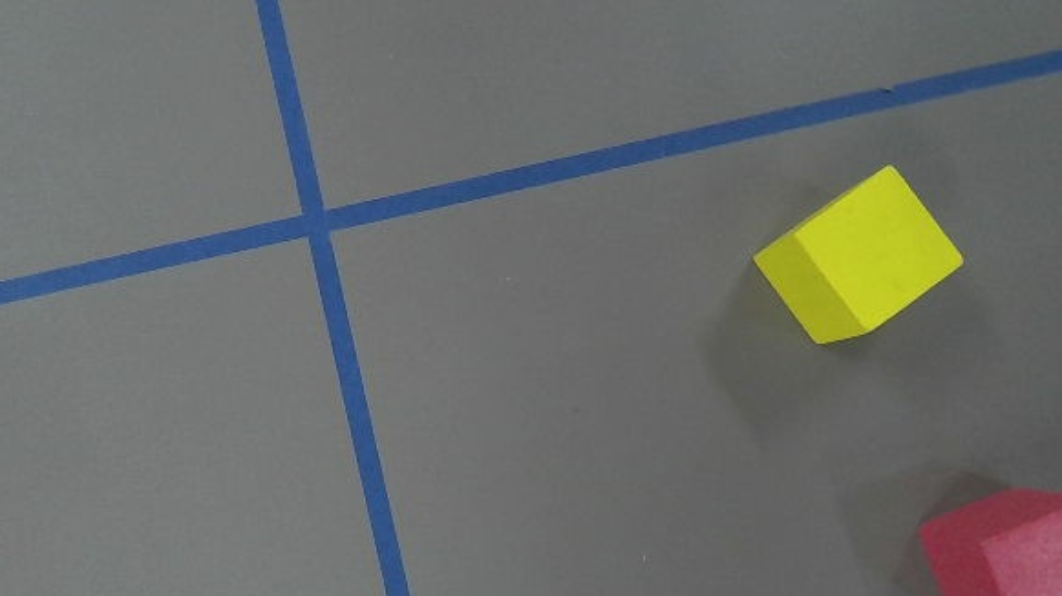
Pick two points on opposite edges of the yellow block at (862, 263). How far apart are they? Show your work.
True size ~ 5.0 cm
Opposite edges: (821, 208), (897, 311)
Size in the image = sqrt((897 - 821)**2 + (311 - 208)**2) = 128 px
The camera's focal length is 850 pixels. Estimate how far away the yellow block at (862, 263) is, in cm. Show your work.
Distance = focal length * true size / size in the image = 850 * 5.0 / 128 = 33.2 cm
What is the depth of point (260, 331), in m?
0.38
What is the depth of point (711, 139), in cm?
38.8
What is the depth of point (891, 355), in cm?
38.5
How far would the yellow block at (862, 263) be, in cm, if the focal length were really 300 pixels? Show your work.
Distance = focal length * true size / size in the image = 300 * 5.0 / 128 = 11.7 cm
